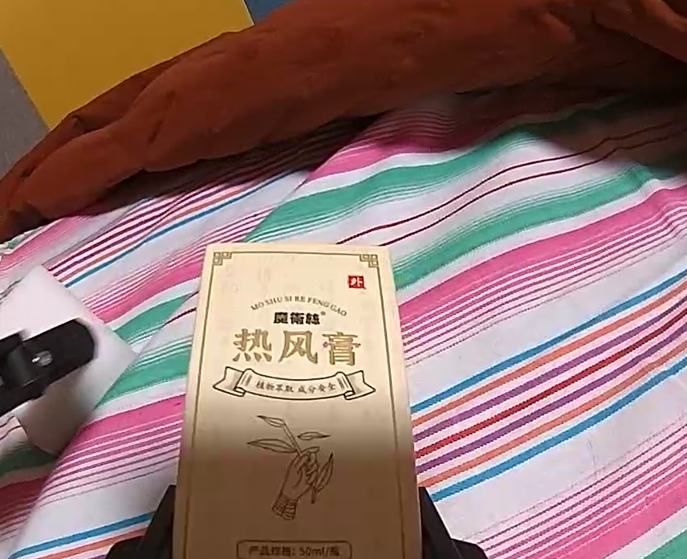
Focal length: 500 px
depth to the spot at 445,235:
194 millimeters
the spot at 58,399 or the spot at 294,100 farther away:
the spot at 294,100
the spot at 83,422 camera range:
168 millimeters
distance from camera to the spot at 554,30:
154 millimeters
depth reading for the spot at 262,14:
674 millimeters
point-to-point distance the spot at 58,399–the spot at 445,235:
165 millimeters
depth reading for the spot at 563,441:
135 millimeters
